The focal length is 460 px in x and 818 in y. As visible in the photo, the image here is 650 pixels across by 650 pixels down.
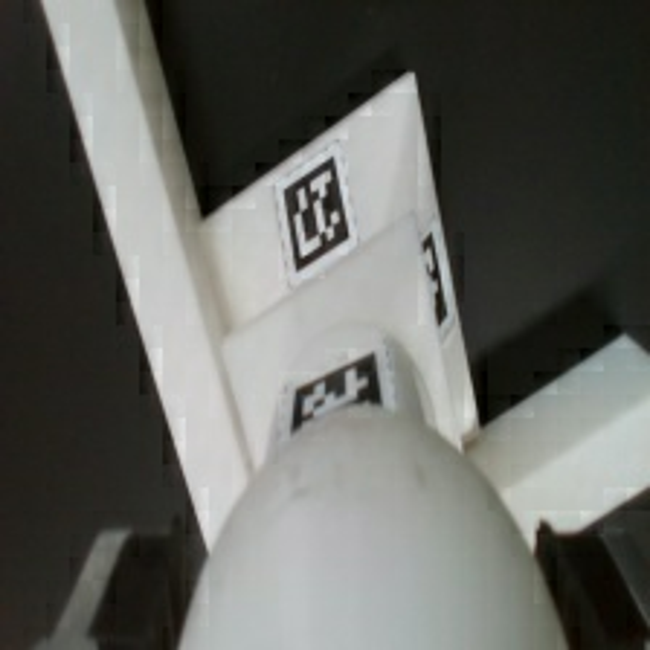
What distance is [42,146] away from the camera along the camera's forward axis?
174 millimetres

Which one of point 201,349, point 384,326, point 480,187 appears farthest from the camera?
point 480,187

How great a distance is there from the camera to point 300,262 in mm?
164

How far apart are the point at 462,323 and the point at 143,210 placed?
12.4cm

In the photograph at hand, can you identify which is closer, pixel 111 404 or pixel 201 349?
pixel 201 349

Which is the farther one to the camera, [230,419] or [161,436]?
[161,436]

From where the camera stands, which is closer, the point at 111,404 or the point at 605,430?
the point at 605,430

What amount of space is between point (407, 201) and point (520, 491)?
0.237ft

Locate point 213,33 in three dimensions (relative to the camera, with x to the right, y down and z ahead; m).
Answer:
(-0.043, -0.059, 0.169)

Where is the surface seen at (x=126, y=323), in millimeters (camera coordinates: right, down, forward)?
(-82, 1, 186)

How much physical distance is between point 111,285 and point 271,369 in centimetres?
9.3

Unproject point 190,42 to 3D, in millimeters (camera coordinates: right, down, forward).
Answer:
(-51, -58, 169)

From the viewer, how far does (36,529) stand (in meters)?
0.200

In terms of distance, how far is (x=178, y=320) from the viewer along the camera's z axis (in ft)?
0.517

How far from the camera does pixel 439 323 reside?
0.177 meters

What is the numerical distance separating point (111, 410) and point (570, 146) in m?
0.194

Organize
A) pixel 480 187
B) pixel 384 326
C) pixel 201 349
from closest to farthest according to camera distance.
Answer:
pixel 384 326 → pixel 201 349 → pixel 480 187

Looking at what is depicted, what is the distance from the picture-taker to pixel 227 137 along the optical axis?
0.175m

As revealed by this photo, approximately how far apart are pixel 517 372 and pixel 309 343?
4.34 inches

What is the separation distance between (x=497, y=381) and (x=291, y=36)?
0.378ft

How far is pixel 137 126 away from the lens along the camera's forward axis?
0.480 feet

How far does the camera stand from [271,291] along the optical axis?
0.172 metres

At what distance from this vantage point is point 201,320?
15.9 centimetres
